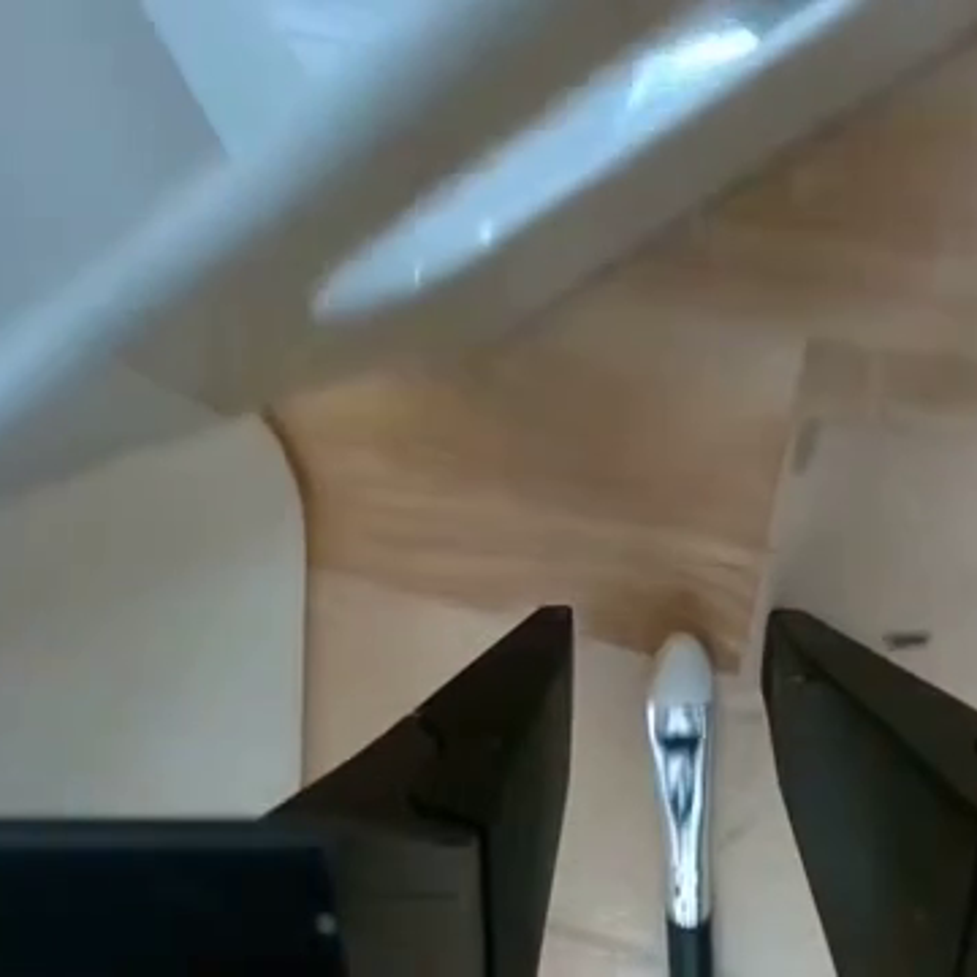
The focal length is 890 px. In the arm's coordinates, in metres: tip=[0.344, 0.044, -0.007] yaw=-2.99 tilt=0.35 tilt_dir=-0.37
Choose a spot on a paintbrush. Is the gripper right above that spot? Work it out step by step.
Paintbrush: at (677, 774)
Spot straight below the gripper: (689, 621)
Error right in the picture ≈ 0.000 m
Error up in the picture ≈ -0.021 m
Picture right, in the arm's axes = (cos(yaw), sin(yaw)) = (cos(-2.99), sin(-2.99)) = (-0.989, -0.151)
Picture up, in the arm's axes = (-sin(yaw), cos(yaw)) = (0.151, -0.989)
Move = error right · picture right + error up · picture up = 0.000 · (-0.989, -0.151) + (-0.021) · (0.151, -0.989) = (-0.003, 0.021) m
New position = tip + move = (0.344, 0.044) + (-0.003, 0.021) = (0.341, 0.065) m
Length of the move = √((-0.003)² + 0.021²) = 0.021 m
Lined up (within 0.02 m)? 0.021 ≥ 0.02, so no
